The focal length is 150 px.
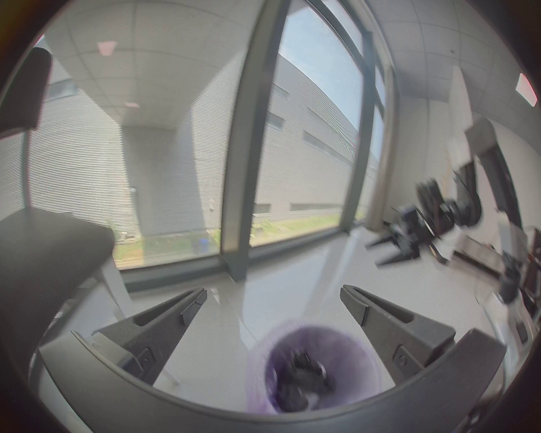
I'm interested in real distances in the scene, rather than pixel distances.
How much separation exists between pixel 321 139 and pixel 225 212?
874 mm

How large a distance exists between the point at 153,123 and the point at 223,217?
0.46 metres

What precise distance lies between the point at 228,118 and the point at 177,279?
0.72 m

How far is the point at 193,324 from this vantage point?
1.317 ft

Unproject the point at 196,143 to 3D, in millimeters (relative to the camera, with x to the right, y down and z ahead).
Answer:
(-288, -289, 490)

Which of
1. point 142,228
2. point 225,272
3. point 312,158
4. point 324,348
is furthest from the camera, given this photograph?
point 312,158

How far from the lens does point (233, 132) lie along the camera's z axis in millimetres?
529

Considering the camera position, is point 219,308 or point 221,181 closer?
point 219,308

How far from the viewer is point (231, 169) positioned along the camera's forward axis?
55.3 centimetres

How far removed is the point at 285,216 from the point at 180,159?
711 mm

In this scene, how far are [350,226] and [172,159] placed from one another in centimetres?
174.7

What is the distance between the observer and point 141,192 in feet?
1.36

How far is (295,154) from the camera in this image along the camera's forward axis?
858mm

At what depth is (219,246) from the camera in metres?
0.70

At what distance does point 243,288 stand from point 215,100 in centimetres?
81.7

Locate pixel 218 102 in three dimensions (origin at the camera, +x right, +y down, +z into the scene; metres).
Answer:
(-0.213, -0.468, 0.478)

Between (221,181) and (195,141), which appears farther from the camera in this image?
(221,181)

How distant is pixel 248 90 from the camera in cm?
44.5

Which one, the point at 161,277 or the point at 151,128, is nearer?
the point at 151,128

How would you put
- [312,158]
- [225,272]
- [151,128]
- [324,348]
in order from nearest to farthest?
[324,348], [151,128], [225,272], [312,158]

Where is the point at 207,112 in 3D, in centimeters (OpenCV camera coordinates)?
(-25.0, -41.2, 47.0)

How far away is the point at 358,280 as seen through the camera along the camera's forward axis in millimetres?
796

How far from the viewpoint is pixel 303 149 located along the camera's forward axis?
892mm
